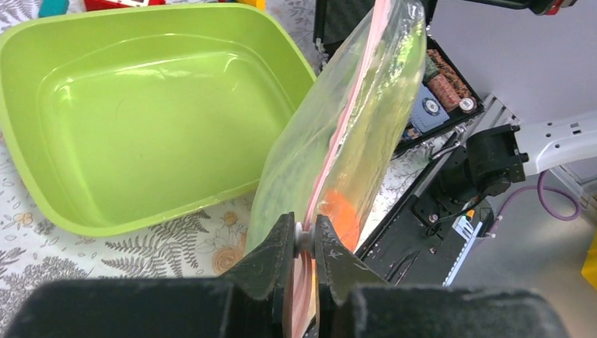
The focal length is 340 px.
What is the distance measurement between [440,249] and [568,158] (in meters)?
0.214

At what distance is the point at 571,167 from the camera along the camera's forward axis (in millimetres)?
709

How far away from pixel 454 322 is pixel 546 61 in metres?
0.821

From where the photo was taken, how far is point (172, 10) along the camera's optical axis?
1.513ft

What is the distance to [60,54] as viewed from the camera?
42.3 cm

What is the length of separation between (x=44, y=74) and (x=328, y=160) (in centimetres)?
43.2

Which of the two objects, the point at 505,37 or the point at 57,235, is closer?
the point at 57,235

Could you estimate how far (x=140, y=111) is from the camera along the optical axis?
0.463 metres

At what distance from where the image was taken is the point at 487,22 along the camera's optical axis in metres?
0.684

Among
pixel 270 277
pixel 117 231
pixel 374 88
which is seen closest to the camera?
pixel 270 277

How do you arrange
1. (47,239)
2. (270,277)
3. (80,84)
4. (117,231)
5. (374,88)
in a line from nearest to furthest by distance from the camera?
(270,277) < (374,88) < (117,231) < (47,239) < (80,84)

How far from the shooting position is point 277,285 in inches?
2.83

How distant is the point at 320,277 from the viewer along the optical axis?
0.080 metres

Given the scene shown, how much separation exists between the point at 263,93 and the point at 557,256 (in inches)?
24.01

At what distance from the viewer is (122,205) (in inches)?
15.85

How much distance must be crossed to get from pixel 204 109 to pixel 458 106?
1.577 ft

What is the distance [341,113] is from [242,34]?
43.5cm

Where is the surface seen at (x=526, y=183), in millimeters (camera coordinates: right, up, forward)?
(461, -30, 654)

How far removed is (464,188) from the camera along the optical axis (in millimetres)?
523

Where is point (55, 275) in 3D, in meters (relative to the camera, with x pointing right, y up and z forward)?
(-0.257, -0.113, 0.356)

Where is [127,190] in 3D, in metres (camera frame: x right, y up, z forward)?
(-0.209, -0.027, 0.412)

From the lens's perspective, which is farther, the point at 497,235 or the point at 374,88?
the point at 497,235

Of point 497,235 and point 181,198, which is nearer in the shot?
point 181,198
